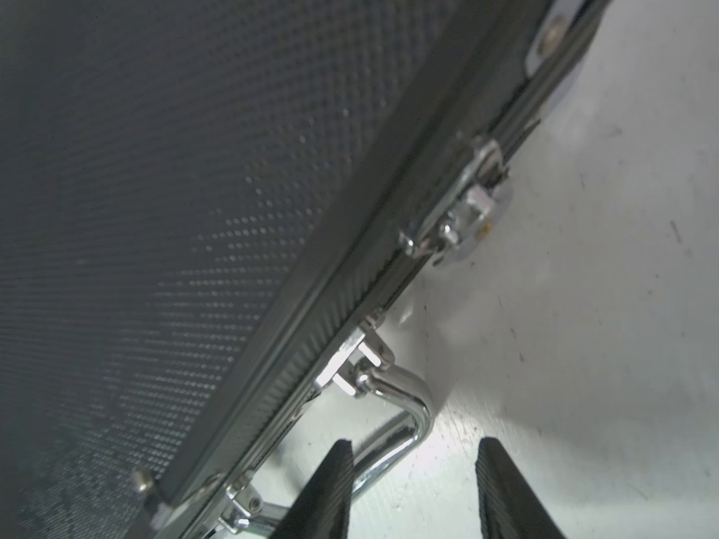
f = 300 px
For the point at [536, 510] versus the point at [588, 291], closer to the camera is the point at [536, 510].
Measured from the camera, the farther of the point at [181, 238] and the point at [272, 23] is the point at [181, 238].
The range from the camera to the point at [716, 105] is 68 millimetres.
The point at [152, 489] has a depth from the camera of 106 millimetres.
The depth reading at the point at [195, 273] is 86 millimetres.
